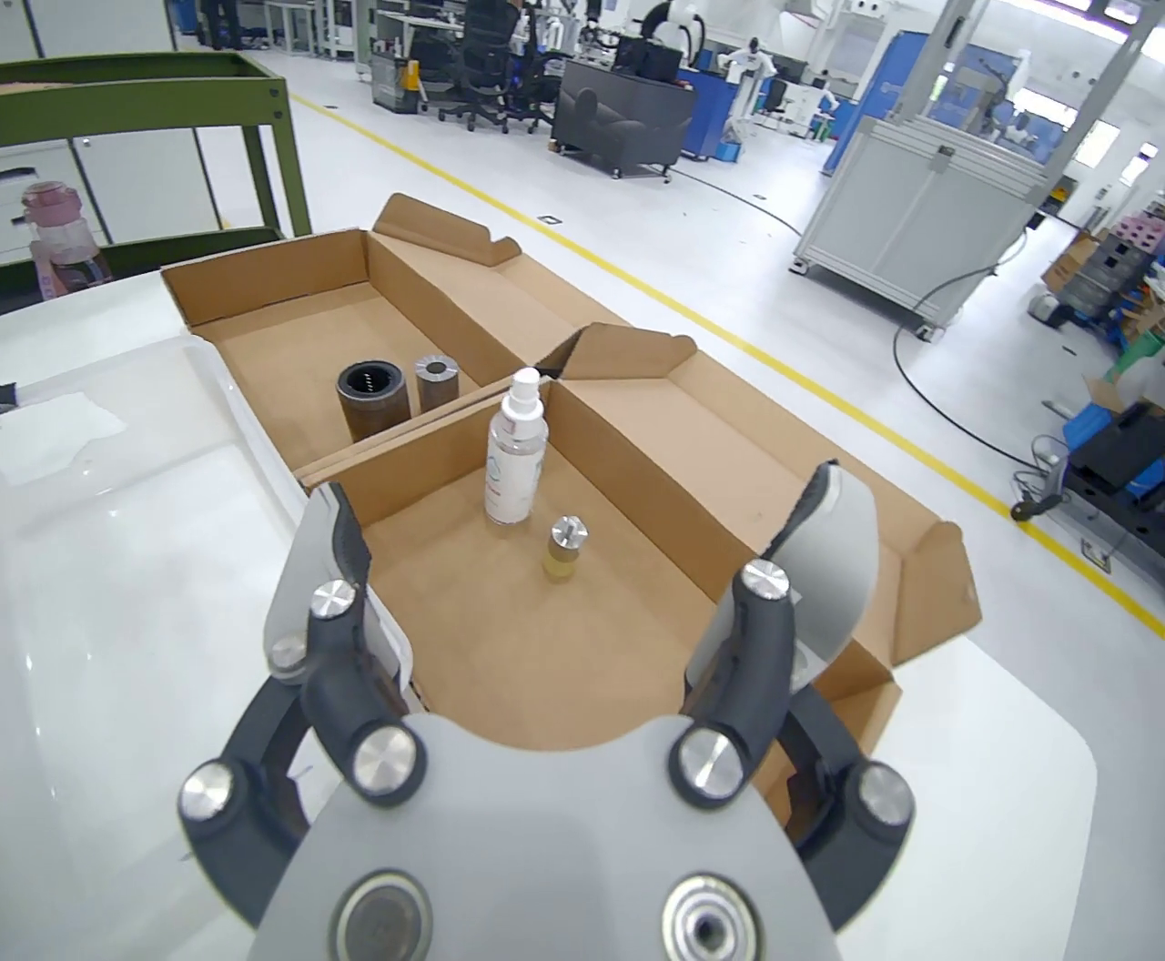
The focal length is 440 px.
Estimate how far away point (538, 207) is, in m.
2.578
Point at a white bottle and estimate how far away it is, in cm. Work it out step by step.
Location: (520, 431)
Opposite edges: (488, 443), (545, 448)
Size in pixels = sqrt((545 - 488)**2 + (448 - 443)**2) = 57 px
Real size ~ 3.9 cm
Depth = focal length * real size / size in pixels = 440 * 3.9 / 57 = 30.1 cm
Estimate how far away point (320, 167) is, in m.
2.437
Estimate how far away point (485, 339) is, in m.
0.419
